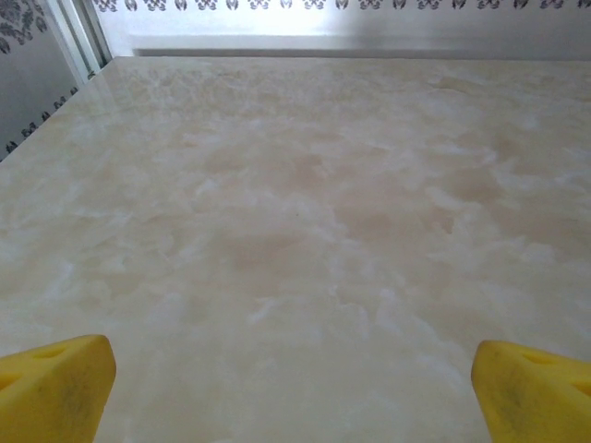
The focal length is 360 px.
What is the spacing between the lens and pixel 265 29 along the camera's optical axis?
1.351ft

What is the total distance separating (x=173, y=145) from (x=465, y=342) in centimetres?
24.5

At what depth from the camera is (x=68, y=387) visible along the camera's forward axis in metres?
0.077

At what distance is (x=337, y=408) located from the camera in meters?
0.151

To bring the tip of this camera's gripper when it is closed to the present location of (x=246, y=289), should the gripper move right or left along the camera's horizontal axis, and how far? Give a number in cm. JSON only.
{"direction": "left", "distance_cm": 2.4}

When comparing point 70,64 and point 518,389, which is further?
point 70,64

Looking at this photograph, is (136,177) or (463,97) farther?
(463,97)

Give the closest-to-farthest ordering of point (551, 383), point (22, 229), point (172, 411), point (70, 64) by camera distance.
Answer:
point (551, 383) < point (172, 411) < point (22, 229) < point (70, 64)

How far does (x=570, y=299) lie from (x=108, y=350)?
206 millimetres

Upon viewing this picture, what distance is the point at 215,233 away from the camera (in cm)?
22.2

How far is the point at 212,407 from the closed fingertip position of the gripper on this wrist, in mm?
81

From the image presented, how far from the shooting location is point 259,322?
0.180m

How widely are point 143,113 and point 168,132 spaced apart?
0.154 ft

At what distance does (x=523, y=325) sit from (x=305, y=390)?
0.108 m

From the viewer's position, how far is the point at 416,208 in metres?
0.229

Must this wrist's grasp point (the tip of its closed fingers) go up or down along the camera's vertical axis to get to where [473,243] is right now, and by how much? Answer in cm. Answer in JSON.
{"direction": "up", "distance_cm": 2.4}

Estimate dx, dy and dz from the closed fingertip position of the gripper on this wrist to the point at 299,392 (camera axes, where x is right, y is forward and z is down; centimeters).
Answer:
(0.4, 6.2, 3.8)

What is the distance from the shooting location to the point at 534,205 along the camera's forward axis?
0.738 feet

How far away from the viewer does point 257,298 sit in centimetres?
18.9

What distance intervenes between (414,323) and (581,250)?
0.361ft

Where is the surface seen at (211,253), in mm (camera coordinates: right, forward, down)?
(-46, 211, 17)

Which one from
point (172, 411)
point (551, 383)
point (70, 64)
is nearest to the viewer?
point (551, 383)

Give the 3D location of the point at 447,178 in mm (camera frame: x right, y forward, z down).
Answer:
(108, 247, -31)

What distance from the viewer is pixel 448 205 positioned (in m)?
0.229

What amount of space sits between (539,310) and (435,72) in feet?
0.865

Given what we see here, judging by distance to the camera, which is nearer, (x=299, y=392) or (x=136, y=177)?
(x=299, y=392)

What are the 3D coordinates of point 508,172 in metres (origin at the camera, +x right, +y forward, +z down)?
(0.151, 0.248, -0.036)
